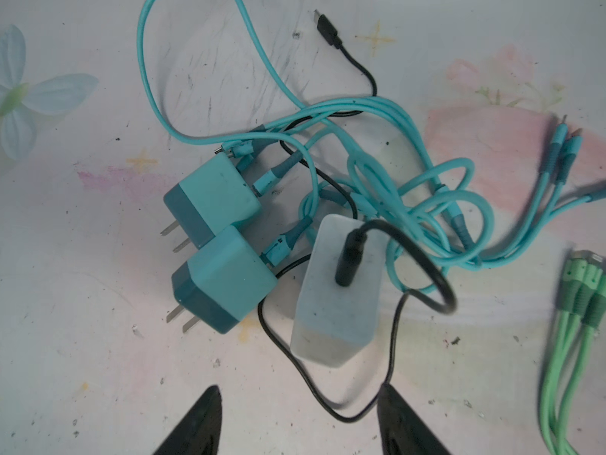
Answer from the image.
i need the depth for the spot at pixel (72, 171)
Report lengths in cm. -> 19.4
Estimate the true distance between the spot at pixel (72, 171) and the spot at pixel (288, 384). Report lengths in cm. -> 21.7
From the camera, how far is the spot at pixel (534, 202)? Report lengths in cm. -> 17.3
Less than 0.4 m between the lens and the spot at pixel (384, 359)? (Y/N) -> Y.
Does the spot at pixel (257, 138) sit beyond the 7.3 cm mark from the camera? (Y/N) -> Y.
